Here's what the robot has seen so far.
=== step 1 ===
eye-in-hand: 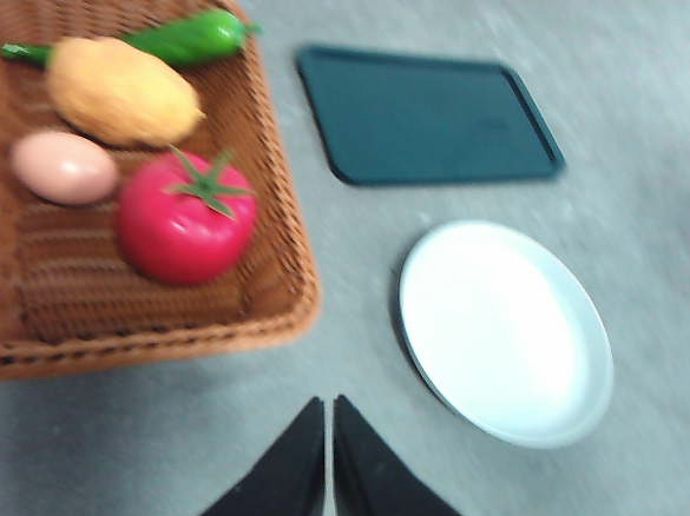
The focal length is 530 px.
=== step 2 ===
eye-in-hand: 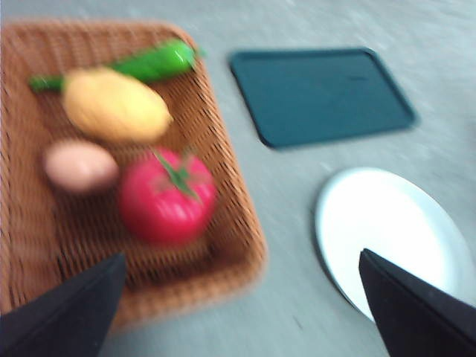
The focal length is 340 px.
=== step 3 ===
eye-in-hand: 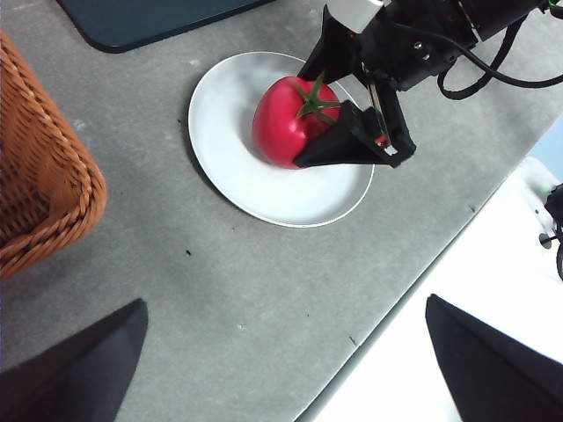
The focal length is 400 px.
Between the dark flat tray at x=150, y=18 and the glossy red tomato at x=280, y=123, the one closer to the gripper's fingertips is the glossy red tomato.
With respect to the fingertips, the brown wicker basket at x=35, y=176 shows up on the left side of the frame.
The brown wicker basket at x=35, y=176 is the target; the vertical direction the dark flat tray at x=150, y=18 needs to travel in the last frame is down.
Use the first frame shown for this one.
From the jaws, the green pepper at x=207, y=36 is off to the left as seen in the photo.
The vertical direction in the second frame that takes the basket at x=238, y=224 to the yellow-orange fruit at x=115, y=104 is up.
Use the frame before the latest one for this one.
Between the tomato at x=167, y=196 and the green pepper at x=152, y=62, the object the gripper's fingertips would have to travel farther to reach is the green pepper.
